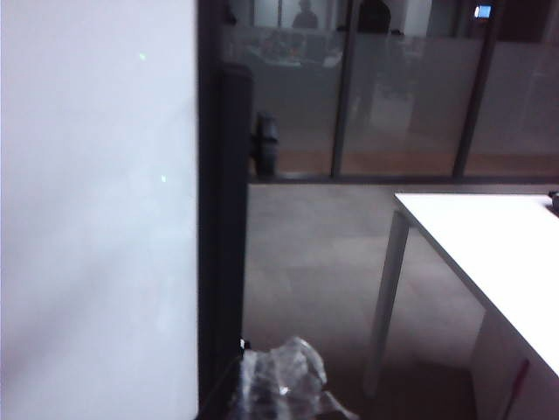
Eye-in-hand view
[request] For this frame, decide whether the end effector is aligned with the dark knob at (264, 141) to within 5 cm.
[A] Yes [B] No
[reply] A
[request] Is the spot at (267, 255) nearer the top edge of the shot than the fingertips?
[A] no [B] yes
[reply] B
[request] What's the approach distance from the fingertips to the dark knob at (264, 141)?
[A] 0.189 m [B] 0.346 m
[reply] A
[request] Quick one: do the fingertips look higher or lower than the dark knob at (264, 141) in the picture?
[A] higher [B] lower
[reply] B
